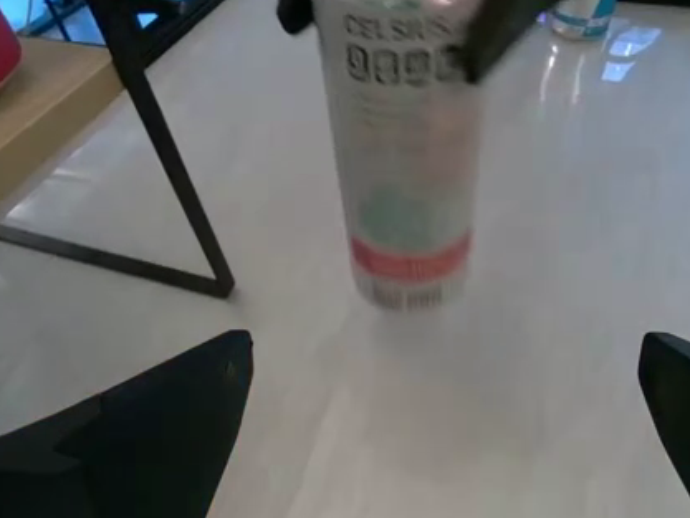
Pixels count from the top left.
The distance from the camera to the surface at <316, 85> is 45.6 cm.
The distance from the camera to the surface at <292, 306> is 30.2 cm.
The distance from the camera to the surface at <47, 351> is 29.6 cm.
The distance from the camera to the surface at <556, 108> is 40.7 cm.
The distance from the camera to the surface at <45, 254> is 34.6 cm.
